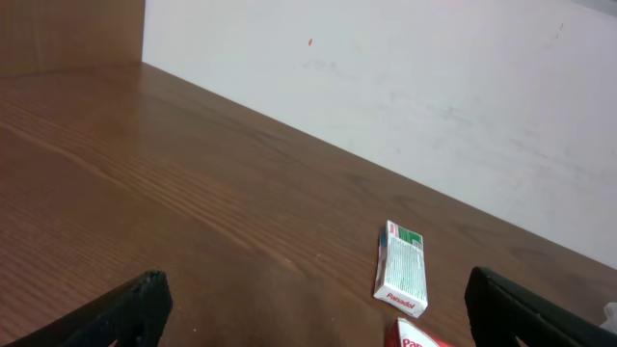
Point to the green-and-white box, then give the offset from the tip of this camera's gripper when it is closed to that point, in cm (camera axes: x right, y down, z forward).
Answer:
(402, 268), offset (10.0, 6.8, 24.2)

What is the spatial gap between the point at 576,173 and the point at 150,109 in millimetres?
732

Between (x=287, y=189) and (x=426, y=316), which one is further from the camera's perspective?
(x=287, y=189)

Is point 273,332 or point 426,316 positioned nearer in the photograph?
point 273,332

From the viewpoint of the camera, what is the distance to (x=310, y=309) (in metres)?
0.294

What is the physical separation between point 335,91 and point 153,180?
0.360m

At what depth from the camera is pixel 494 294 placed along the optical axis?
3.18 inches

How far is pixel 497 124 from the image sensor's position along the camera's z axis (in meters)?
0.535

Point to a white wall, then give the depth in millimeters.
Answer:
(435,96), 546 millimeters

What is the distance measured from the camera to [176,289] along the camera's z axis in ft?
0.878

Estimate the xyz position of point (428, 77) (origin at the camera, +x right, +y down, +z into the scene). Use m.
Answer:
(0.202, -0.167, 0.536)

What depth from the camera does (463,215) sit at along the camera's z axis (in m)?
0.564

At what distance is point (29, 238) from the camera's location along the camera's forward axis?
0.263 m

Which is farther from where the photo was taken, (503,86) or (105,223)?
(503,86)

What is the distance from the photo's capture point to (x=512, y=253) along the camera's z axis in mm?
505

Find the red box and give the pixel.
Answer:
(423, 334)

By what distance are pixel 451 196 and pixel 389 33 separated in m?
0.325

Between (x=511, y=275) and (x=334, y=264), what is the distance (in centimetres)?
28.6

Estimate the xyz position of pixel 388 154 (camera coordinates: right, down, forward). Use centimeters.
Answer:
(15.3, -3.9, 61.3)

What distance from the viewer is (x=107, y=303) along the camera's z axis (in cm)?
7.0
